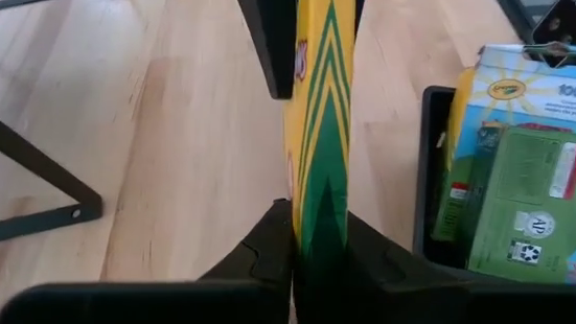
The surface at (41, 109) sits 296 millimetres from the camera.
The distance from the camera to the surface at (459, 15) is 320 millimetres.
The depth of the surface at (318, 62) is 66 millimetres.
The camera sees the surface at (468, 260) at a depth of 164 millimetres.
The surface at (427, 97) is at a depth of 202 millimetres.
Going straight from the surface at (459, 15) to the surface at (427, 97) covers 173 millimetres.
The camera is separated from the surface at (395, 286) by 57 millimetres.
